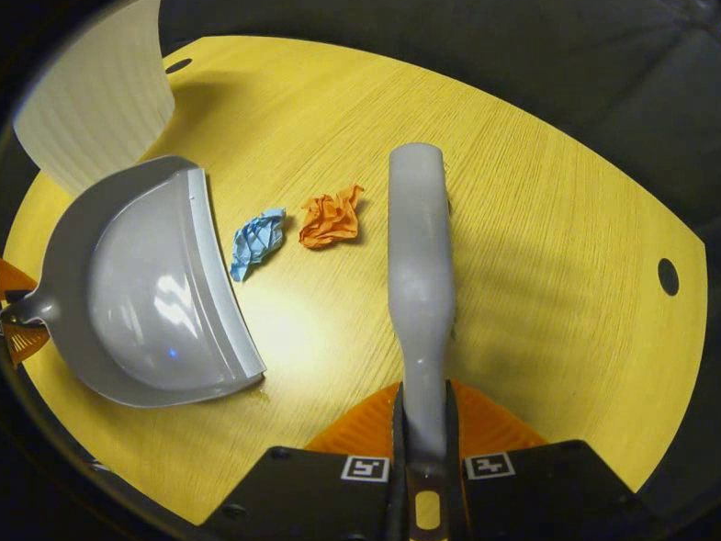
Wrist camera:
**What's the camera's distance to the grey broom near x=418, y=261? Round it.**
~12 cm

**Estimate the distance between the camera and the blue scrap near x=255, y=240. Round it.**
~21 cm

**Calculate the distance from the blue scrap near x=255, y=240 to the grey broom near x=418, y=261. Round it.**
~14 cm

